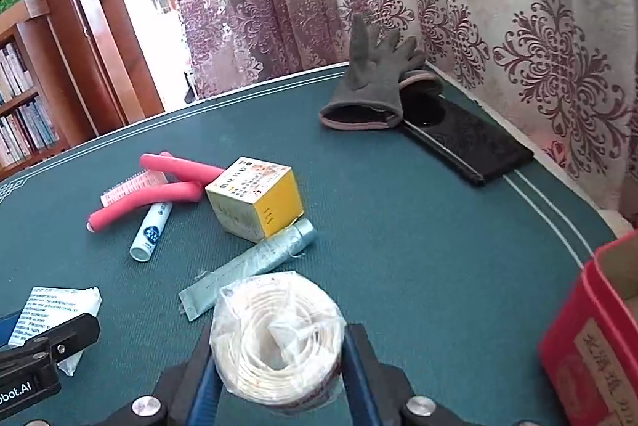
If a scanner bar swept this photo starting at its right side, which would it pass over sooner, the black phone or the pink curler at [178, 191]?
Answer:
The black phone.
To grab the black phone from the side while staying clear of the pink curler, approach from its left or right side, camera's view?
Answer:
Right.
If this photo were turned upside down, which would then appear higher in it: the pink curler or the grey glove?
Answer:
The pink curler.
